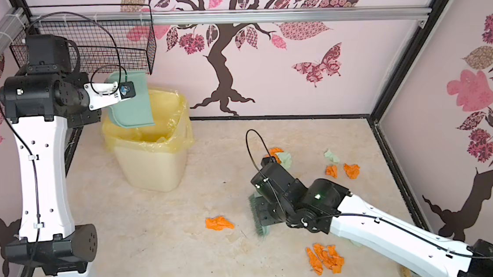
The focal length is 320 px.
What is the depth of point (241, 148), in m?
1.140
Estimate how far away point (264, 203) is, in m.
0.700
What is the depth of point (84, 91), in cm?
61.9
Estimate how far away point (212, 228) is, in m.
0.944
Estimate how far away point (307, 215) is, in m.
0.525
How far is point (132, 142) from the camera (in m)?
0.806
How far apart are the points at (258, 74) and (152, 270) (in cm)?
74.1
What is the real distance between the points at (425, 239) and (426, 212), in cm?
68.2
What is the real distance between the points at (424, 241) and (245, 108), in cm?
85.4
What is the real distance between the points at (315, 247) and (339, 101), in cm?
60.4
